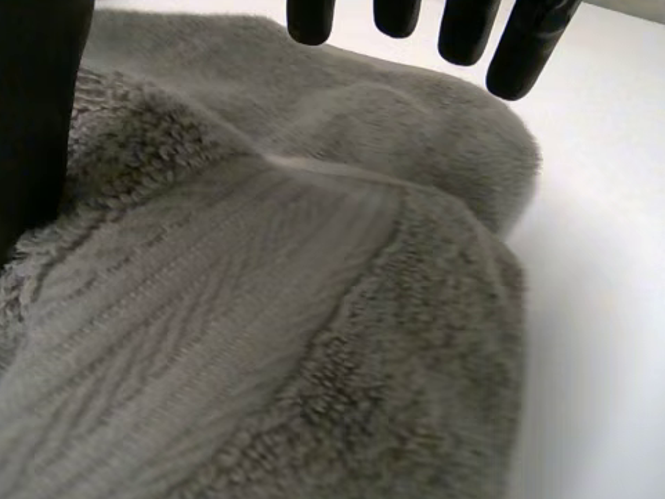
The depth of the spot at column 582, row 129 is 0.38 m.
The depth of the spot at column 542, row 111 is 0.39 m.
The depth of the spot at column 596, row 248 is 0.31 m.
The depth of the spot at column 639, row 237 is 0.31 m.
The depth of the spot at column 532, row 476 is 0.22 m.
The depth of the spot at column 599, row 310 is 0.28 m.
